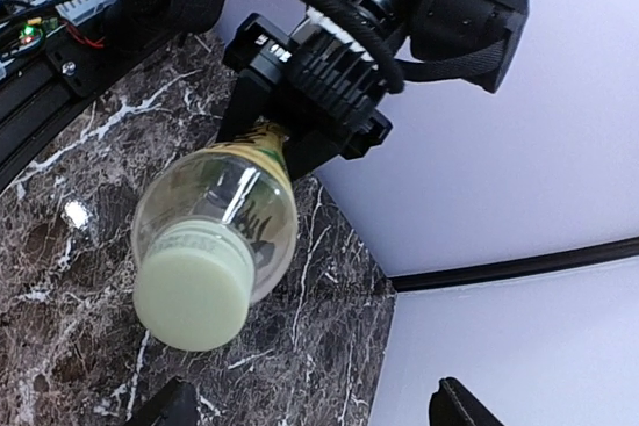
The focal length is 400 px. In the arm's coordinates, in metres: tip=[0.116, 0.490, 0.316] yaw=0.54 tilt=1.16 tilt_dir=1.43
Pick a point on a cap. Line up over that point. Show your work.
Cap: at (196, 273)
Going straight down, the gripper lands at: (15, 330)
Offset right in the picture ≈ -0.030 m, ignoring height (the point only appears right of the landing spot because of the viewpoint)
Offset up in the picture ≈ 0.031 m
Picture right, in the arm's axes = (cos(yaw), sin(yaw)) = (cos(0.54), sin(0.54)) = (0.858, 0.514)
Picture up, in the arm's axes = (-sin(yaw), cos(yaw)) = (-0.514, 0.858)
Move = offset right * picture right + offset up * picture up = -0.030 * (0.858, 0.514) + 0.031 * (-0.514, 0.858) = (-0.042, 0.011) m
New position = tip + move = (0.116, 0.490) + (-0.042, 0.011) = (0.074, 0.501) m
Length of the move = sqrt((-0.042)^2 + 0.011^2) = 0.043 m
Lined up before moving (within 0.02 m)? 0.043 >= 0.02, so no
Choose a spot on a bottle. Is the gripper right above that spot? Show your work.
Bottle: at (214, 231)
Going straight down, the gripper lands at: (15, 330)
Offset right in the picture ≈ -0.024 m, ignoring height (the point only appears right of the landing spot because of the viewpoint)
Offset up in the picture ≈ 0.042 m
Picture right, in the arm's axes = (cos(yaw), sin(yaw)) = (cos(0.54), sin(0.54)) = (0.858, 0.514)
Picture up, in the arm's axes = (-sin(yaw), cos(yaw)) = (-0.514, 0.858)
Move = offset right * picture right + offset up * picture up = -0.024 * (0.858, 0.514) + 0.042 * (-0.514, 0.858) = (-0.042, 0.024) m
New position = tip + move = (0.116, 0.490) + (-0.042, 0.024) = (0.074, 0.514) m
Length of the move = sqrt((-0.042)^2 + 0.024^2) = 0.048 m
Lined up (within 0.02 m)? 0.048 >= 0.02, so no
